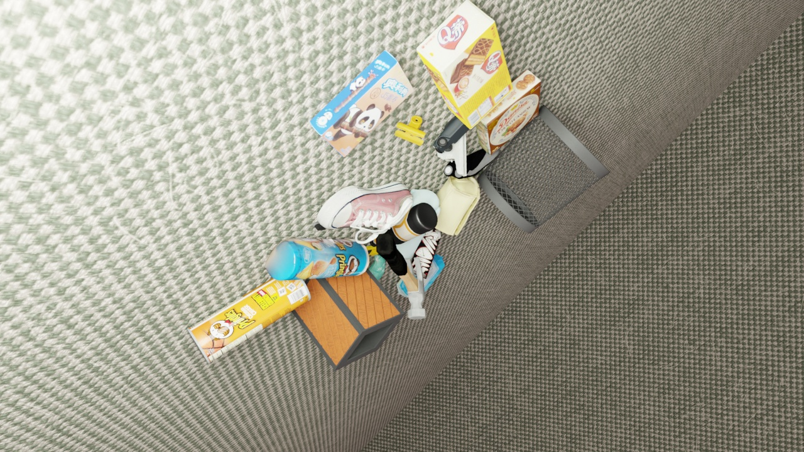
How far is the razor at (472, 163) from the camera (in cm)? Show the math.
Opposite edges: (444, 174), (500, 150)
Actual size parallel to the image plane ≈ 13.3 cm
Size in pixels = sqrt((500 - 444)^2 + (174 - 150)^2) = 61 px
Focal length ≈ 580 px
Distance from the camera = focal length * actual size / size in pixels = 580 * 13.3 / 61 = 126.5 cm
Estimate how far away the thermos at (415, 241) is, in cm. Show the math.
Opposite edges: (427, 189), (409, 260)
Actual size parallel to the image plane ≈ 16.1 cm
Size in pixels = sqrt((427 - 409)^2 + (260 - 189)^2) = 73 px
Distance from the camera = focal length * actual size / size in pixels = 580 * 16.1 / 73 = 127.9 cm
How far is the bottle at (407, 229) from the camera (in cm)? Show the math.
Opposite edges: (377, 239), (436, 214)
Actual size parallel to the image plane ≈ 13.4 cm
Size in pixels = sqrt((436 - 377)^2 + (239 - 214)^2) = 64 px
Distance from the camera = focal length * actual size / size in pixels = 580 * 13.4 / 64 = 121.4 cm
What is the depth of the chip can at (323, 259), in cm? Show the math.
Opposite edges: (265, 262), (369, 258)
Actual size parallel to the image plane ≈ 19.6 cm
Size in pixels = sqrt((369 - 265)^2 + (262 - 258)^2) = 104 px
Distance from the camera = focal length * actual size / size in pixels = 580 * 19.6 / 104 = 109.3 cm
